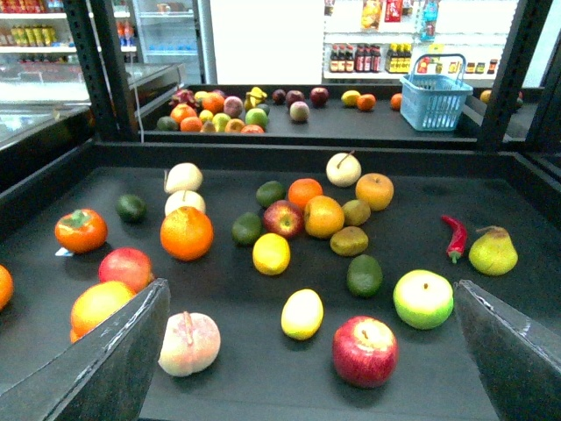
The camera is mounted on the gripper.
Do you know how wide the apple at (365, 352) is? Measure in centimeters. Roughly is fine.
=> 8 cm
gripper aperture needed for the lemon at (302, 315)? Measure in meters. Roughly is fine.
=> Roughly 0.06 m.
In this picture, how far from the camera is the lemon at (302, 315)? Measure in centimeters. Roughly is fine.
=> 51 cm from the camera.
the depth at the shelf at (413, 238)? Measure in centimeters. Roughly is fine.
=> About 73 cm from the camera.
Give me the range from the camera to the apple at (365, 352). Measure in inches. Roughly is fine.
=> The camera is 17 in from the apple at (365, 352).
